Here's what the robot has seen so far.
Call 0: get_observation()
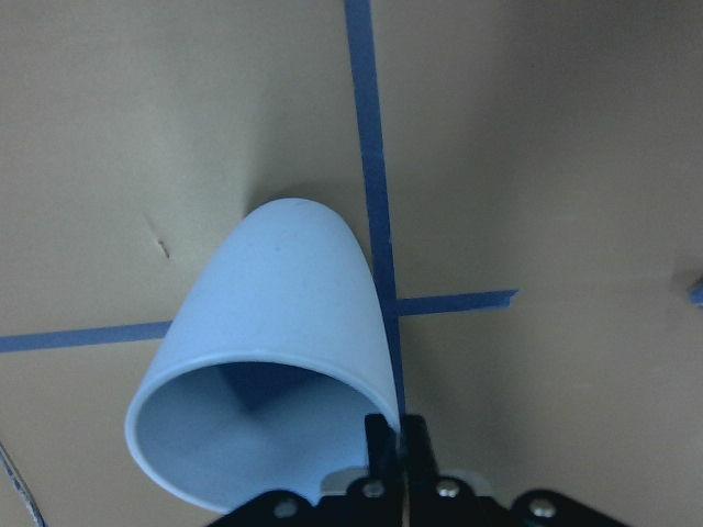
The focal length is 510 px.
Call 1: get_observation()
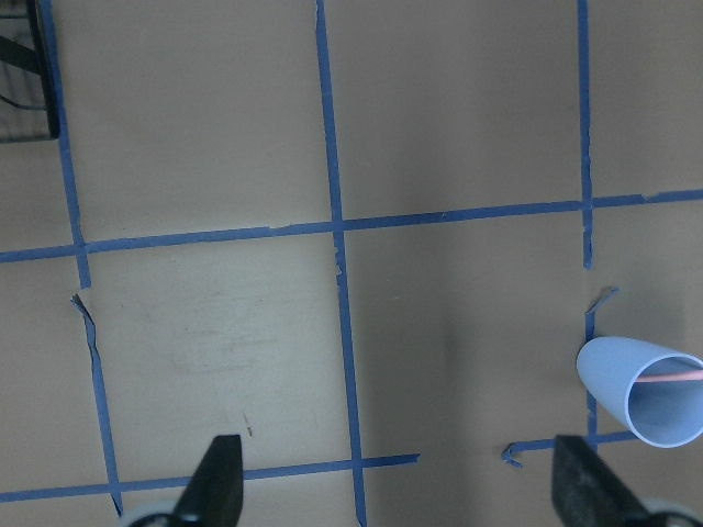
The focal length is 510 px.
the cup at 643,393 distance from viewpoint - 47.6 centimeters
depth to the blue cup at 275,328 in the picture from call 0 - 13.2 centimeters
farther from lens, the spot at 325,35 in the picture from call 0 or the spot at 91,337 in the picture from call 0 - The spot at 91,337 in the picture from call 0
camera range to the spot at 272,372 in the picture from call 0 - 20.2 centimeters
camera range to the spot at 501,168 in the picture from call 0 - 22.2 centimeters
